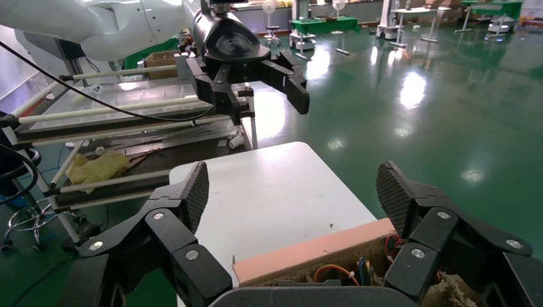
**Give me the range from the camera to the surface at (360, 250). Give it in cm. Reply in plain English.**
Looks like 42.8cm.

**What is the depth value of the surface at (375, 241) (cm)? Reply in plain English.**
Depth: 43.3cm.

**What's the z-distance of the surface at (397, 237) from the camera (cm)? Reply in plain English.**
Somewhere near 42.9cm.

**Guess how far the surface at (275, 259) is from the lens. Give it in cm. Reply in plain English.**
I'd estimate 42.2cm.

